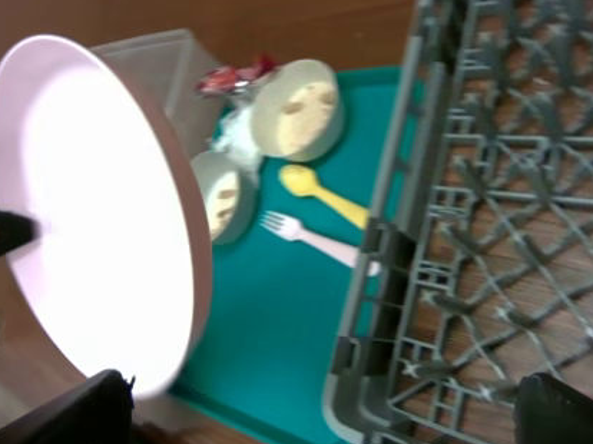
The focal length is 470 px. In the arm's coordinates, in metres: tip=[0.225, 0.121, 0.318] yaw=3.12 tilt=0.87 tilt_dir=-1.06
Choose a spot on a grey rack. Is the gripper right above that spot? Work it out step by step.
Grey rack: pixel (576, 229)
Spot straight below the gripper: (536, 375)
Gap right in the image: about 0.043 m
Gap up in the image: about 0.109 m
Image right, in the arm's axes = (cos(yaw), sin(yaw)) = (cos(3.12), sin(3.12)) = (-1.000, 0.022)
Image up, in the arm's axes = (-sin(yaw), cos(yaw)) = (-0.022, -1.000)
Move = gap right * image right + gap up * image up = 0.043 * (-1.000, 0.022) + 0.109 * (-0.022, -1.000) = (-0.045, -0.108) m
Target = tip + move = (0.225, 0.121) + (-0.045, -0.108) = (0.180, 0.013) m
Length of the move = sqrt((-0.045)^2 + (-0.108)^2) = 0.117 m
Lined up (within 0.02 m)? 0.117 >= 0.02, so no
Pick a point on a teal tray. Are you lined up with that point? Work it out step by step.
Teal tray: pixel (251, 378)
Spot straight below the gripper: (536, 375)
Gap right in the image: about -0.291 m
Gap up in the image: about -0.008 m
Image right, in the arm's axes = (cos(yaw), sin(yaw)) = (cos(3.12), sin(3.12)) = (-1.000, 0.022)
Image up, in the arm's axes = (-sin(yaw), cos(yaw)) = (-0.022, -1.000)
Move = gap right * image right + gap up * image up = -0.291 * (-1.000, 0.022) + (-0.008) * (-0.022, -1.000) = (0.291, 0.002) m
Target = tip + move = (0.225, 0.121) + (0.291, 0.002) = (0.516, 0.123) m
Length of the move = sqrt(0.291^2 + 0.002^2) = 0.291 m
Lined up (within 0.02 m)? 0.291 >= 0.02, so no
